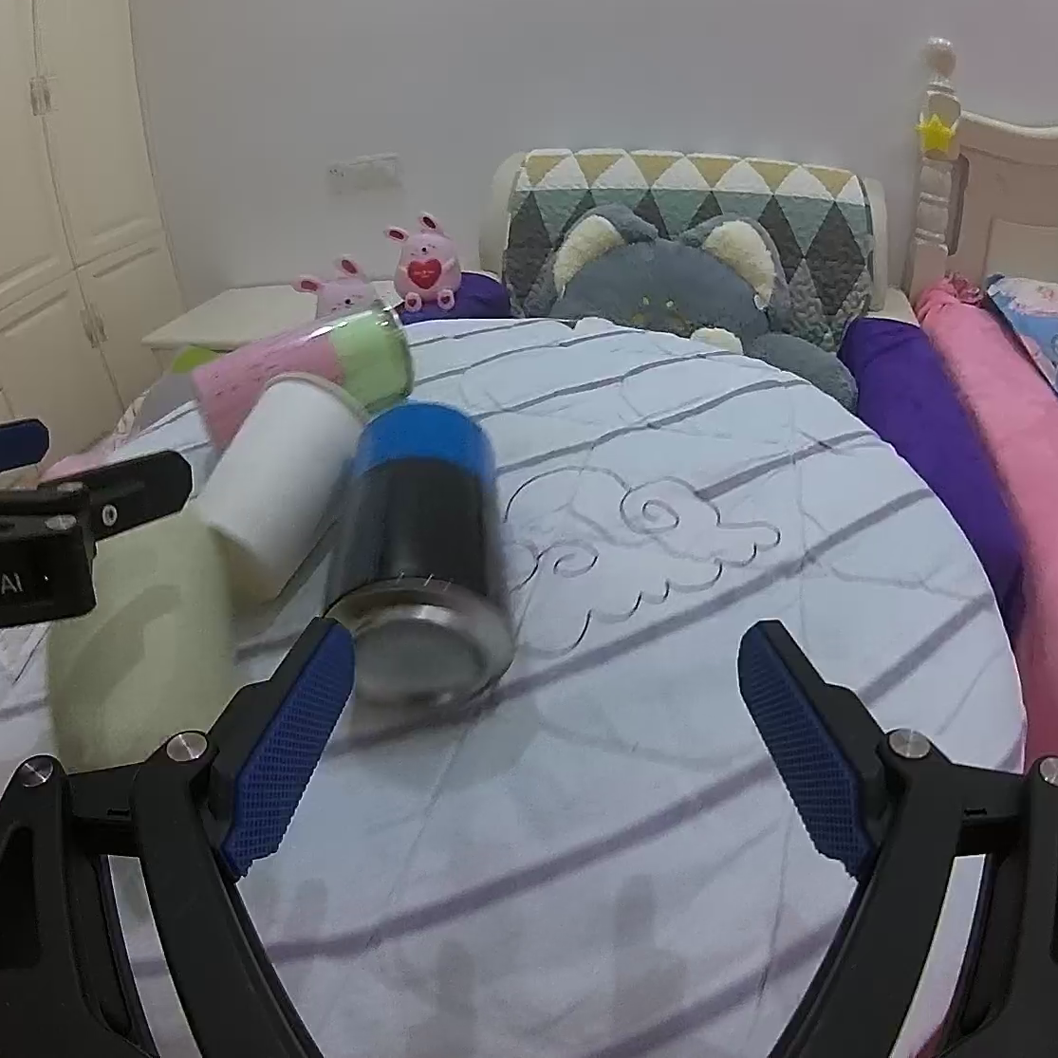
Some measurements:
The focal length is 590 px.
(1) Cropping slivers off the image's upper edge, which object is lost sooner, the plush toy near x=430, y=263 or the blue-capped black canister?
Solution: the plush toy
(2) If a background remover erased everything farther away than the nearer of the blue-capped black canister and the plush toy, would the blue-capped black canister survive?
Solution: yes
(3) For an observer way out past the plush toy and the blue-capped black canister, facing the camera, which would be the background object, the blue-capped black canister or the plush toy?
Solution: the blue-capped black canister
